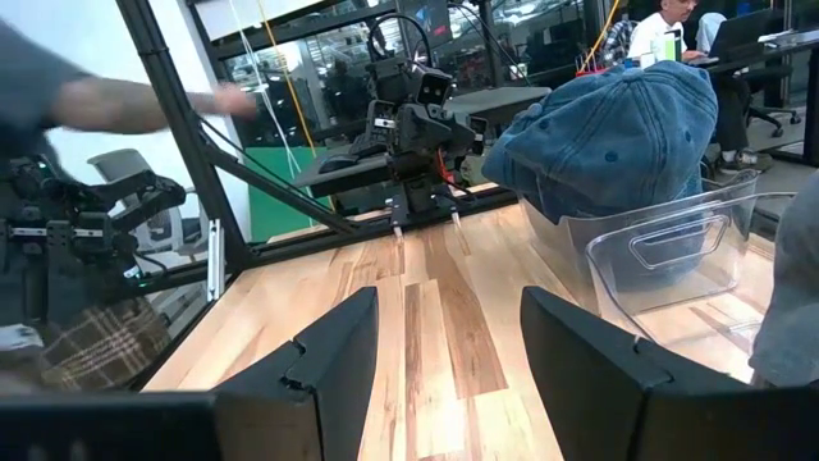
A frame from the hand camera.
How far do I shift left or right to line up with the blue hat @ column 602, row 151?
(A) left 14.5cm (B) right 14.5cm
(B) right 14.5cm

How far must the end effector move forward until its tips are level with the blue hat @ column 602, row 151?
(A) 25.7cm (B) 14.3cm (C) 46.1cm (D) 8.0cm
(A) 25.7cm

